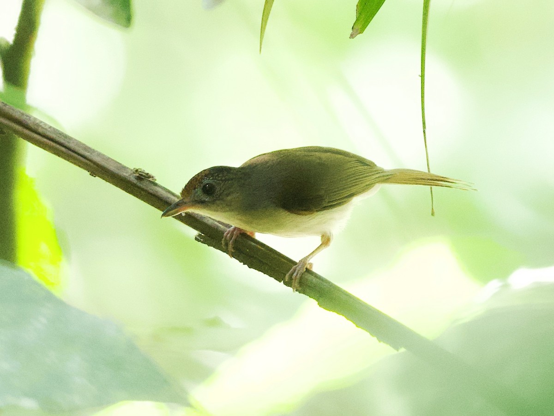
Check the length of the bird at (292,194). Answer: 140mm
